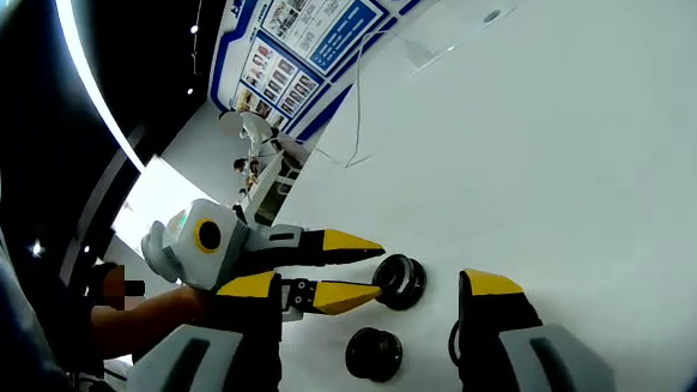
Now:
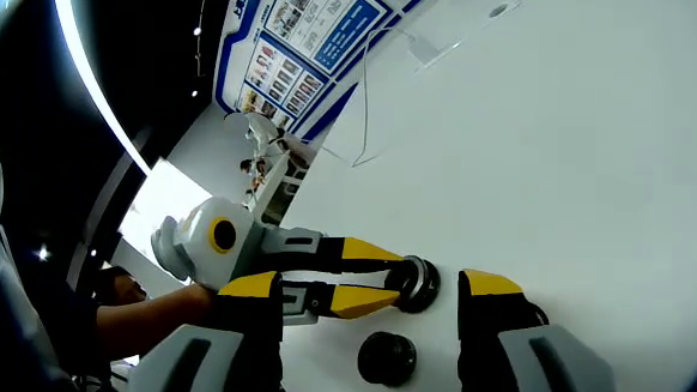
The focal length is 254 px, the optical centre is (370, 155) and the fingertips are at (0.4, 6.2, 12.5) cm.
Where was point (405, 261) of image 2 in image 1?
[393, 260]
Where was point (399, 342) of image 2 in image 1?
[385, 338]
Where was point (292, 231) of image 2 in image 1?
[276, 228]
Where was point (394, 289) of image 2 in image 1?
[377, 285]
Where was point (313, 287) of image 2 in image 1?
[295, 284]
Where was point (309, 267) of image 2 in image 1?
[292, 263]
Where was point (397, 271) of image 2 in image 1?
[385, 270]
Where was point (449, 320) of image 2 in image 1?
[437, 318]
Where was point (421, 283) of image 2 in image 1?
[407, 280]
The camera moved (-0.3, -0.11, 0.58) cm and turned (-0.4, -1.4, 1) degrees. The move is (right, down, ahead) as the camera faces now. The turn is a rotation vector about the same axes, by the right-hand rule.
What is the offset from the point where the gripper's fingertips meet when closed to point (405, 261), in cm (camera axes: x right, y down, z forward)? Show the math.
Same point in image 1: (393, 260)
Lens distortion: small
Corrected for the turn = (393, 260) rotated by (0.4, 1.4, -1) degrees = (401, 258)
Disparity in x = 401 - 405 = -4 px, too small to triangulate
Estimated depth ≈ 17.3 cm
Right of the camera ≈ 2.6 cm
Down from the camera ≈ 7.8 cm
Offset = (right, down, depth) - fingertips = (2.6, 7.8, 17.3) - (0.4, 6.2, 12.5) = (2.2, 1.6, 4.8) cm
Between the fingers? no
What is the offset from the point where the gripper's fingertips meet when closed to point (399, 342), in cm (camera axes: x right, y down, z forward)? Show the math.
Same point in image 1: (385, 338)
Lens distortion: too large to triangulate
Estimated depth ≈ 13.5 cm
Right of the camera ≈ 1.9 cm
Down from the camera ≈ 12.4 cm
Offset = (right, down, depth) - fingertips = (1.9, 12.4, 13.5) - (0.4, 6.2, 12.5) = (1.5, 6.2, 1.0) cm
Between the fingers? no
